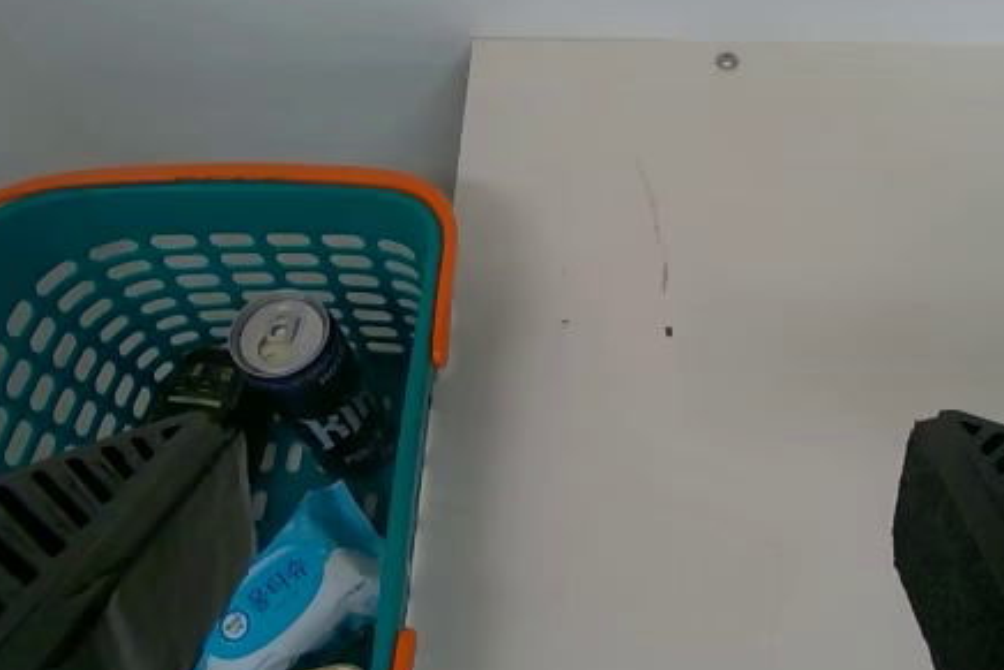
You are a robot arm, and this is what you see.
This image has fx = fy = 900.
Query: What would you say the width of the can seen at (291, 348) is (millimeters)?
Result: Around 51mm across.
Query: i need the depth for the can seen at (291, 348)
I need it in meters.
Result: I'd estimate 0.484m.
